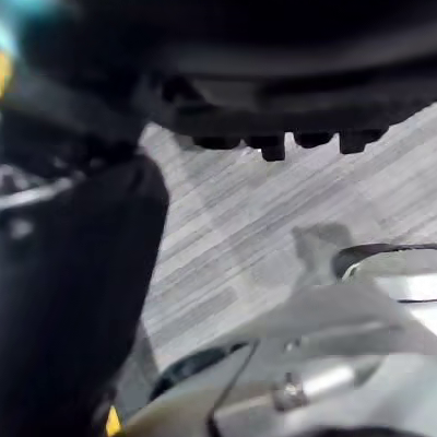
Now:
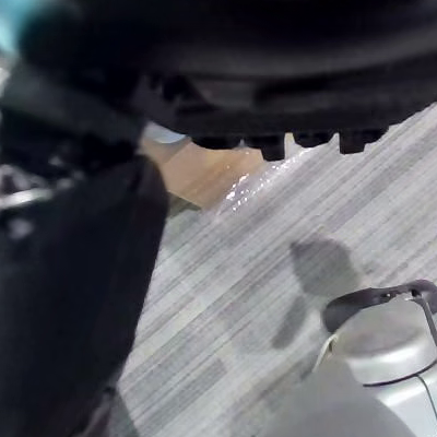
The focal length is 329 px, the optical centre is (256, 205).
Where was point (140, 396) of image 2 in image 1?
[156, 308]
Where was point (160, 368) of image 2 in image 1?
[176, 287]
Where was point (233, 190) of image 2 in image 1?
hidden
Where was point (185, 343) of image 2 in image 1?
[200, 269]
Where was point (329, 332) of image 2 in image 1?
[336, 277]
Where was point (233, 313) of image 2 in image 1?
[248, 248]
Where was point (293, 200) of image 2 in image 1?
[321, 149]
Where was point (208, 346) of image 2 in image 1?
[221, 274]
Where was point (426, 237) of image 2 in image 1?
out of view
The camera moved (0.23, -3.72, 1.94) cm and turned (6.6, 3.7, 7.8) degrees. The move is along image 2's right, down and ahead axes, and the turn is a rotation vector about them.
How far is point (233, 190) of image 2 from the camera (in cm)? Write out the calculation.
Same point in image 1: hidden, so can't triangulate
Estimated depth ≈ 64.8 cm
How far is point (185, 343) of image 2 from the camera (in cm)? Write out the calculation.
Same point in image 1: (200, 269)
Lens distortion: small
Without the rotation = (200, 269) rotated by (-6.6, -3.7, -7.8) degrees = (188, 319)
Shift in y = 319 − 343 = -24 px
Pixels from centre = 319 − 205 = 114 px
Depth = (focal length × move down − pixels from centre × move ahead) ÷ shift = (329 × (-3.72) − 114 × 1.94) ÷ (-24) = (-1223.88 − 221.16) ÷ (-24) = -1445.04 ÷ (-24) = 60.2 cm
